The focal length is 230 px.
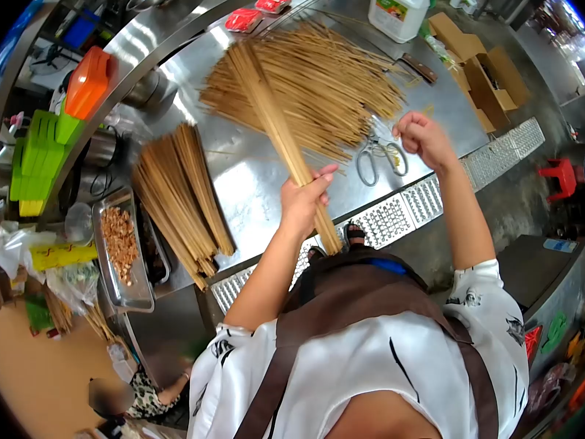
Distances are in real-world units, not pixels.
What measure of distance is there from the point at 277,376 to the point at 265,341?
2.34 inches

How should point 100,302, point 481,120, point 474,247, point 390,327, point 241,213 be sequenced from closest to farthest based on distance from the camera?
point 390,327, point 474,247, point 241,213, point 100,302, point 481,120

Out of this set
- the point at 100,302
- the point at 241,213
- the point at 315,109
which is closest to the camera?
the point at 315,109

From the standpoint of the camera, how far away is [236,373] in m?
0.186

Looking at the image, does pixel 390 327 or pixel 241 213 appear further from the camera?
pixel 241 213

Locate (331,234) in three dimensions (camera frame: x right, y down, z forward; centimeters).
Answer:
(6.4, 2.4, 37.4)

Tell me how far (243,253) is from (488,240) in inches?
21.82

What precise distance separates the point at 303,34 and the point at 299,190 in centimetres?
52.8

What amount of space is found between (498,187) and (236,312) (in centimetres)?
195.6

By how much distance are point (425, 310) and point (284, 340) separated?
0.152 meters

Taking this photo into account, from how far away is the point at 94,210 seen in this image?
0.590 m

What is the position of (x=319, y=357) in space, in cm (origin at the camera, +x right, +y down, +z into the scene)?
(2.6, 14.1, 19.8)

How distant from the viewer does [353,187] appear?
1.706 feet

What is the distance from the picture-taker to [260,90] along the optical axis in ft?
0.989

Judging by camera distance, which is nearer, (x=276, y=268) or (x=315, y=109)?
(x=276, y=268)

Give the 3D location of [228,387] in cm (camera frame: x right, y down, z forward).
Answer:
(-6.6, 16.9, 17.4)

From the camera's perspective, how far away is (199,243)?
1.761 ft

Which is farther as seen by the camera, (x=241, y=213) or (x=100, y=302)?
(x=100, y=302)

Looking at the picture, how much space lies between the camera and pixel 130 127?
662mm

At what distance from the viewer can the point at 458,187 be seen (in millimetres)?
301

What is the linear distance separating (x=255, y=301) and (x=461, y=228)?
36.5 cm

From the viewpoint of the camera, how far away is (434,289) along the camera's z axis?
121.6cm

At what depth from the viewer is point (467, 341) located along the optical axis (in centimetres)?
16.1
